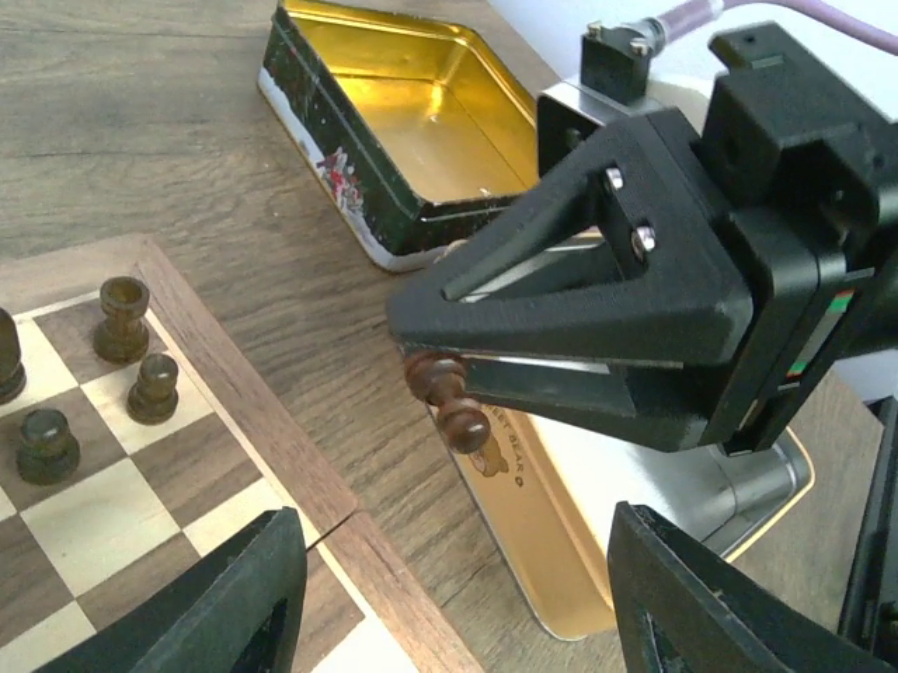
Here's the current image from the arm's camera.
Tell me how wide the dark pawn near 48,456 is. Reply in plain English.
Probably around 0.017 m.

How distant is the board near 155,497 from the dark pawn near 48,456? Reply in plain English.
approx 0.033 m

